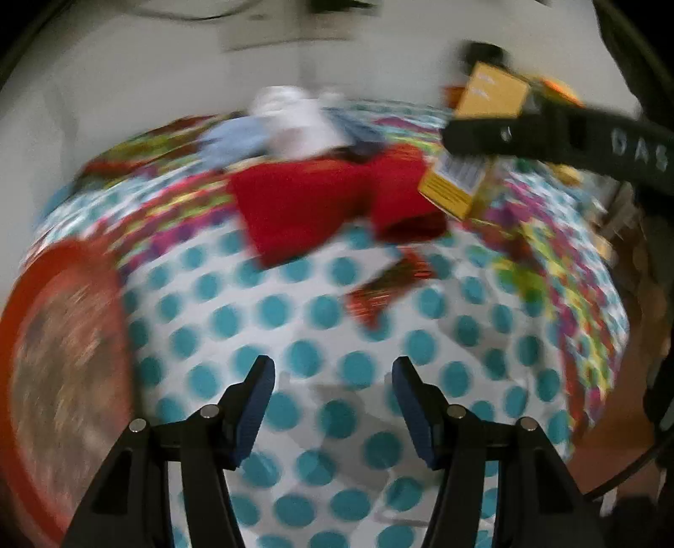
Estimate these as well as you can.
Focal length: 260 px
Operator: The surface at <181, 102> closer than the surface at <306, 210>?
[1] Yes
[2] No
Robot: [2] No
Operator: The surface at <176, 332> to the surface at <468, 415>, how far?
[1] 9.5cm
[2] 17.7cm
[3] 2.7cm
[4] 5.1cm
Robot: [2] 17.7cm
Operator: Is the surface at <176, 332> or the surface at <468, 415> the nearer one?
[1] the surface at <176, 332>
[2] the surface at <468, 415>
Robot: [2] the surface at <468, 415>
Operator: Which would the camera see as farther away: the surface at <416, 284> or the surface at <216, 123>?
[1] the surface at <216, 123>
[2] the surface at <416, 284>
Robot: [1] the surface at <216, 123>
Operator: What's the distance to the surface at <142, 147> from the camera position?
[1] 24.5cm
[2] 37.8cm
Robot: [1] 24.5cm
Operator: How far is the surface at <306, 210> located from the surface at <416, 284>?
[1] 16.5cm
[2] 52.7cm
[3] 29.5cm
[4] 9.2cm
Robot: [4] 9.2cm
